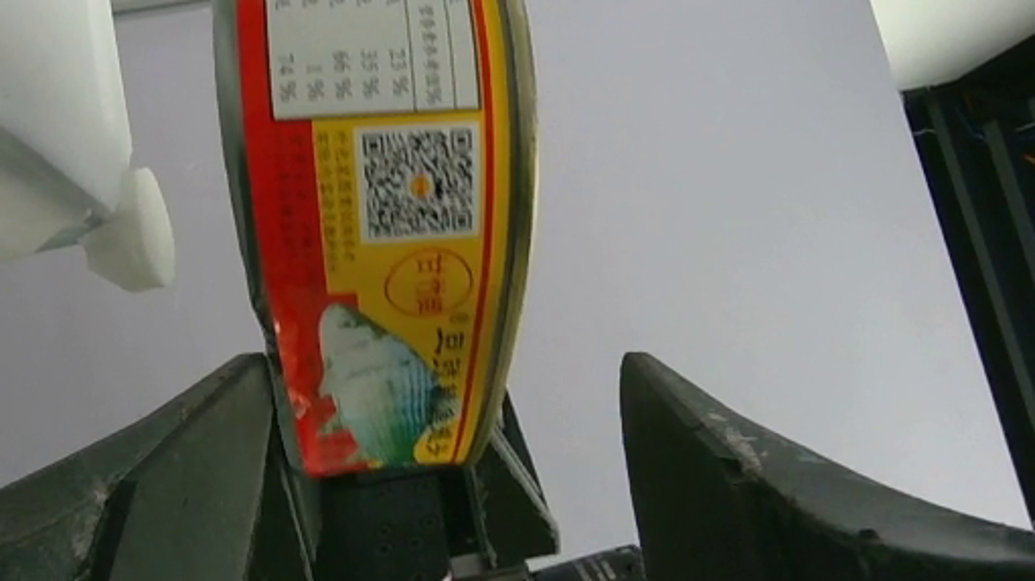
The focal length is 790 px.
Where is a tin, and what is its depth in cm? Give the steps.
Position in the image: (375, 79)
Edge pixels: (235, 213), (533, 197)
Apparent span = √((533 − 235)² + (213 − 197)²) = 298 px
True span ≈ 4.5 cm
Distance = focal length × true span / apparent span = 790 × 4.5 / 298 = 11.9 cm
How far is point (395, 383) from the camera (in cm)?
14.6
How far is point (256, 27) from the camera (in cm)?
11.2
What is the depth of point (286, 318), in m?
0.130
